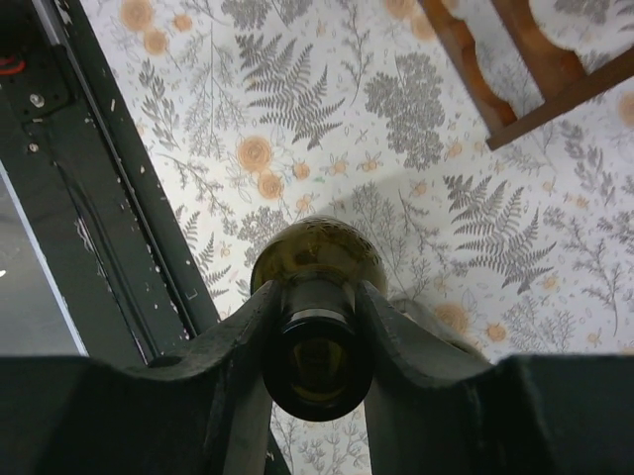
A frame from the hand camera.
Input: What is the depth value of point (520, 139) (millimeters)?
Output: That's 431 mm.
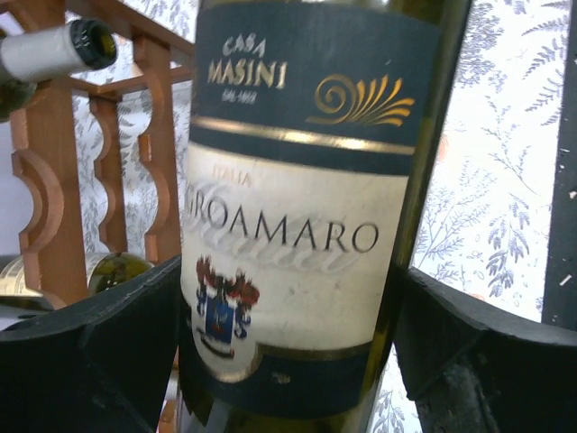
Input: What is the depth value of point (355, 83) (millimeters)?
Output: That's 81 mm.
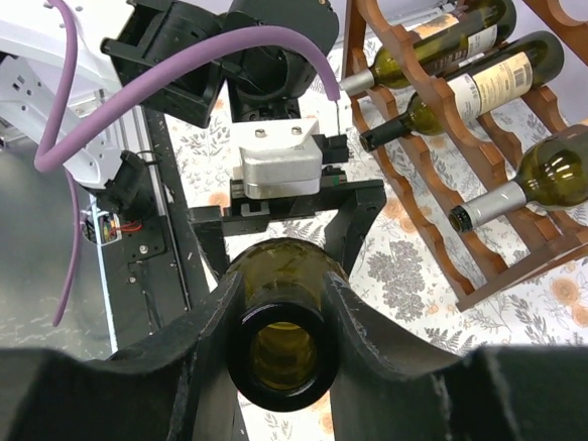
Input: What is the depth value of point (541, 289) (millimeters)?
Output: That's 609 mm.
